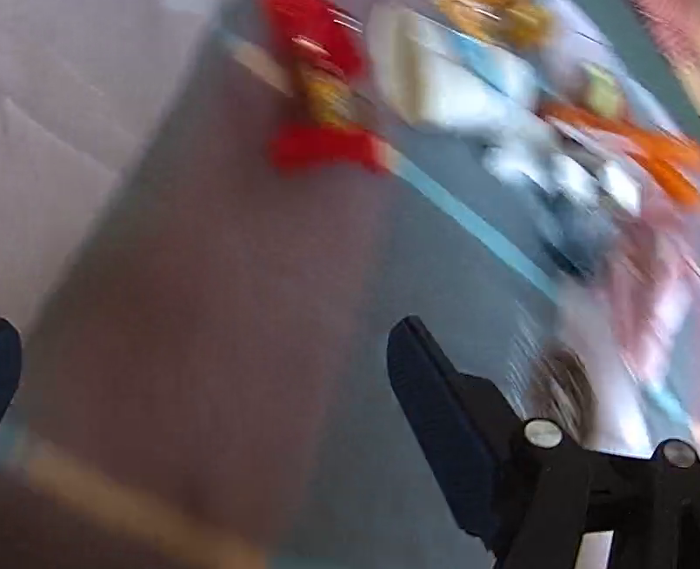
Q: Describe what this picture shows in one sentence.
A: A blurry view past a black gripper shows a grey surface with strips of tape, a red packet near the top and a jumble of colourful items on the right.
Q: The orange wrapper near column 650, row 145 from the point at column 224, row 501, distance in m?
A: Approximately 0.355 m.
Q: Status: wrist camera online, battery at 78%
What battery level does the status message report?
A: 78% battery
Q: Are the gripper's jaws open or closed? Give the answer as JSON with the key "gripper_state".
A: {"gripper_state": "open"}
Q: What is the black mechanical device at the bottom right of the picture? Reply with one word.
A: Gripper
